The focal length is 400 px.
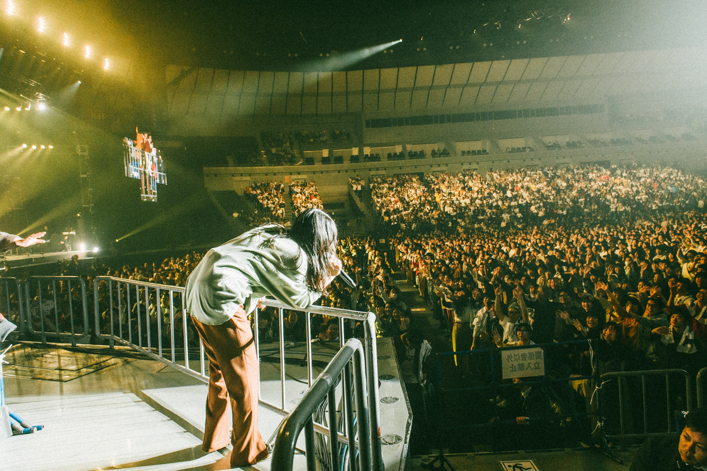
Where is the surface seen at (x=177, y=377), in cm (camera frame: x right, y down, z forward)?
(-147, 118, 329)

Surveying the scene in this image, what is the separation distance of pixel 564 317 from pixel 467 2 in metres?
15.6

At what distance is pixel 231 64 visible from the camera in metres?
21.1

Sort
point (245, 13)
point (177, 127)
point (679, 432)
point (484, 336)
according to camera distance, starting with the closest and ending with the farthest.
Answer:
point (679, 432)
point (484, 336)
point (245, 13)
point (177, 127)

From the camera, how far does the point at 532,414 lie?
4.02 meters

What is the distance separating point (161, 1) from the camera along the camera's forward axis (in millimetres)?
13523

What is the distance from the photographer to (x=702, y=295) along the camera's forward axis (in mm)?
4332

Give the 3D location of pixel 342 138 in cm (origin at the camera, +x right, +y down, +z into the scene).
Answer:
(-94, -793, 3225)

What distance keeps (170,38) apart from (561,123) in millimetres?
29478

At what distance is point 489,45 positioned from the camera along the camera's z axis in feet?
65.5

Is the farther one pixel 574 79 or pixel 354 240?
pixel 574 79

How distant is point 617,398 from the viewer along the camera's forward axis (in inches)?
158

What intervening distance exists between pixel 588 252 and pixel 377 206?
15.9 metres

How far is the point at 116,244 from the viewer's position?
1734 centimetres

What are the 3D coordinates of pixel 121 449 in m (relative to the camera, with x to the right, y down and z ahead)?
(-1.32, 1.22, 2.26)

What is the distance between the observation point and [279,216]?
2248 cm

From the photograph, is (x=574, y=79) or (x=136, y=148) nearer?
(x=136, y=148)

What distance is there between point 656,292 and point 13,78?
1511 centimetres

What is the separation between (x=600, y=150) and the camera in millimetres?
28438

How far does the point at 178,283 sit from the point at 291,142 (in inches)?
956

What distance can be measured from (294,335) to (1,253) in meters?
3.48

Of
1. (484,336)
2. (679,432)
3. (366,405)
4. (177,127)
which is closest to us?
(366,405)

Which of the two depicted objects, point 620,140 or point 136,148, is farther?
point 620,140
